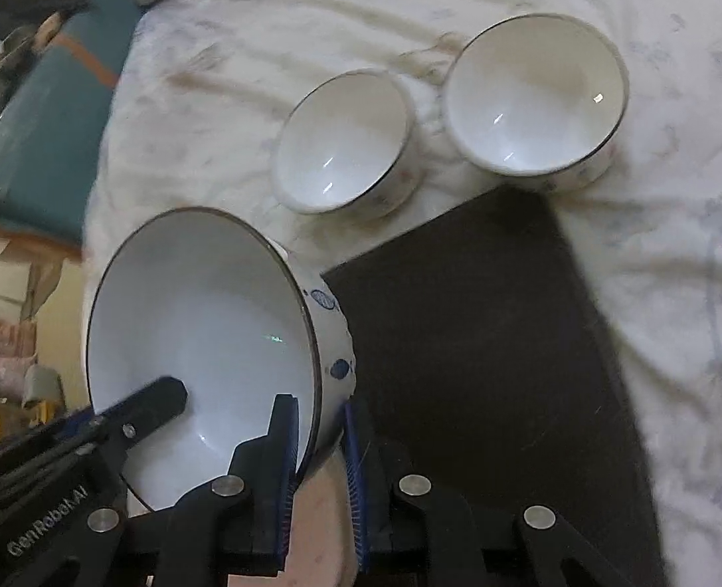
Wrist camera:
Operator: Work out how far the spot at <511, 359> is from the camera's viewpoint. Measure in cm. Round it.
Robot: ~22 cm.
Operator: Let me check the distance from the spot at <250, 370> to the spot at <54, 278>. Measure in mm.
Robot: ~2305 mm.
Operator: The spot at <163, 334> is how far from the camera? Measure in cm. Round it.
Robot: ~16 cm.
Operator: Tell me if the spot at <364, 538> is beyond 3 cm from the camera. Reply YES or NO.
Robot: YES.
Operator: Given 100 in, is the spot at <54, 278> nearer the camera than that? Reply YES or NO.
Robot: YES.
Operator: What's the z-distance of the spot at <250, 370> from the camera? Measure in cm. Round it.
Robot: ~16 cm.
